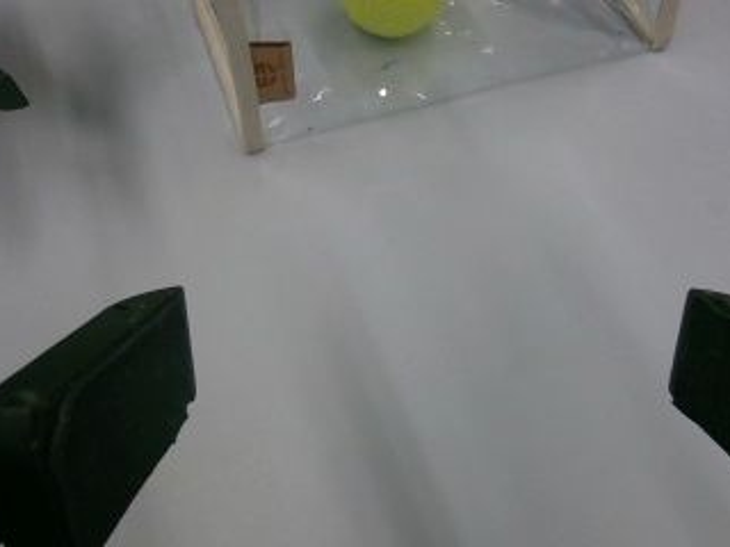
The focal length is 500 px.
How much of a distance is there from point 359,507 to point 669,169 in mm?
219

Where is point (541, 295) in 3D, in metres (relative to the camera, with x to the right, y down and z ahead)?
(0.078, 0.010, 0.214)

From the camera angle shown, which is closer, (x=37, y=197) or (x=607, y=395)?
(x=607, y=395)

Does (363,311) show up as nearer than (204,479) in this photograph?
No

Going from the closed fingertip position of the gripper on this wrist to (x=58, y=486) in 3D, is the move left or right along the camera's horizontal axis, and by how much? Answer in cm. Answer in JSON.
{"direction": "left", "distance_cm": 4.9}

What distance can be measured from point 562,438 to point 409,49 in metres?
0.22

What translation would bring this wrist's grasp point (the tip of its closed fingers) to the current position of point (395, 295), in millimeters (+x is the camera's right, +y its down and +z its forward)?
(-1, 1, 104)

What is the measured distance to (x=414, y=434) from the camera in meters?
0.19

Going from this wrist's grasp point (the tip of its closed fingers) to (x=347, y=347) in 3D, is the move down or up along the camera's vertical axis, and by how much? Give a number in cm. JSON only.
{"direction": "down", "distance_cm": 2.2}

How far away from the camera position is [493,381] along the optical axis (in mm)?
197

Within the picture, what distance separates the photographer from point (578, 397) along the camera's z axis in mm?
193

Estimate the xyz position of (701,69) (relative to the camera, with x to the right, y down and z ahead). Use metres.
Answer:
(0.195, -0.118, 0.275)

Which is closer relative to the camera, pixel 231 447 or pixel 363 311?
pixel 231 447

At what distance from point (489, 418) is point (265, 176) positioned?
0.15 m

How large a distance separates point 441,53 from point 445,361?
0.18 metres

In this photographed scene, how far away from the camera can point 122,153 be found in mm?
255

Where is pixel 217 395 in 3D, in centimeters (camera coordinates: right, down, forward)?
(-5.8, 4.8, 19.8)

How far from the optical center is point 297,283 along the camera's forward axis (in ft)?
0.72

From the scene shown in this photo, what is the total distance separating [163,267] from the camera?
22.4cm

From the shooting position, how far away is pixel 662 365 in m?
0.20

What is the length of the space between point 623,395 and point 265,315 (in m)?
0.15

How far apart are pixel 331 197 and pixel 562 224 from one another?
0.11 metres

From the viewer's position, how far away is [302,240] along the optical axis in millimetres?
229

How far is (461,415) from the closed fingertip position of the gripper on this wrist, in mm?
95

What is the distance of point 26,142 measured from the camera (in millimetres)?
259
